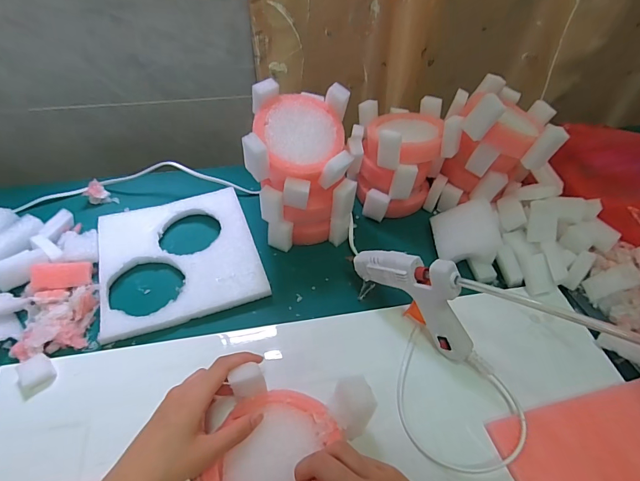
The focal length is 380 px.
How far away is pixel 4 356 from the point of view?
0.383m

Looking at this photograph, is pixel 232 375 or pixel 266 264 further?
pixel 266 264

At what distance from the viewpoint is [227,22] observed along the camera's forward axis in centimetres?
57.0

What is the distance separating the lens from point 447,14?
2.043 feet

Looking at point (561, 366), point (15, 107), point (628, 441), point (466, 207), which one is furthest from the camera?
point (15, 107)

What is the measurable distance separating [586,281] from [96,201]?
0.626 metres

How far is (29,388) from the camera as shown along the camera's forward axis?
0.349m

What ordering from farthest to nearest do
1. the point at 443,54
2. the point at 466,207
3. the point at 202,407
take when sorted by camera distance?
1. the point at 443,54
2. the point at 466,207
3. the point at 202,407

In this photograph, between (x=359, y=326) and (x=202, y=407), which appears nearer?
(x=202, y=407)

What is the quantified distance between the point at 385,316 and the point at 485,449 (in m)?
0.150

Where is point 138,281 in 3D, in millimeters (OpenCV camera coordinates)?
(-212, 48, 450)

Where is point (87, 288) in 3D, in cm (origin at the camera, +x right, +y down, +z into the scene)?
(-25.0, 5.2, 41.5)

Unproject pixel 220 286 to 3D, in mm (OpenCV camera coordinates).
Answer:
(-111, 52, 428)

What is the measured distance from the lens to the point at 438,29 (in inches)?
24.91

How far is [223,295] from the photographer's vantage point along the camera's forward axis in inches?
16.66

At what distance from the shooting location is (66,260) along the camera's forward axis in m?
0.434

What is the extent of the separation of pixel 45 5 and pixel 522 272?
2.274ft

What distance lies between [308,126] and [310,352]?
0.794 ft

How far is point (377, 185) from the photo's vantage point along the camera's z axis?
1.656ft

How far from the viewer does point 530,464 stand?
12.63 inches

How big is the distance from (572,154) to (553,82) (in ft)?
0.749

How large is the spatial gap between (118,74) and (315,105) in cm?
36.9

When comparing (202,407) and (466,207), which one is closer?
(202,407)
